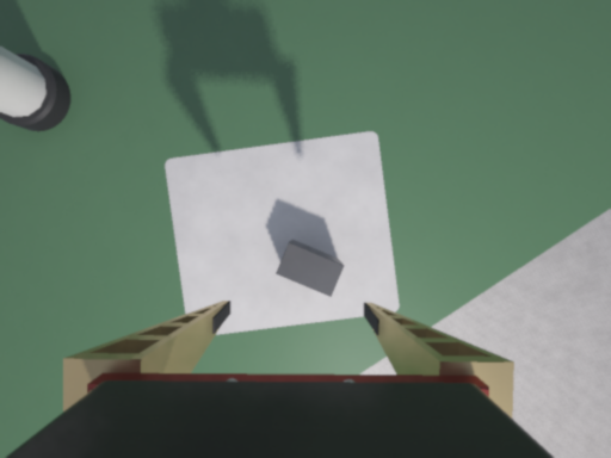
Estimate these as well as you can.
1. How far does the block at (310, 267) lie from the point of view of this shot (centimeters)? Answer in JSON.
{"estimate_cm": 24.2}
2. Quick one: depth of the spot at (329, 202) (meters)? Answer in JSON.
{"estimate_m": 0.294}
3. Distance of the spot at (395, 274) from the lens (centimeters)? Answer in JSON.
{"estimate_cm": 29.5}
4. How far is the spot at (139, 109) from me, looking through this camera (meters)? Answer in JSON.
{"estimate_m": 0.296}
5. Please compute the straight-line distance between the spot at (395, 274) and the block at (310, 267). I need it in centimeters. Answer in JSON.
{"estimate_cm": 12.7}
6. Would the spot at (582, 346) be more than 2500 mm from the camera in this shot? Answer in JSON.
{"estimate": false}
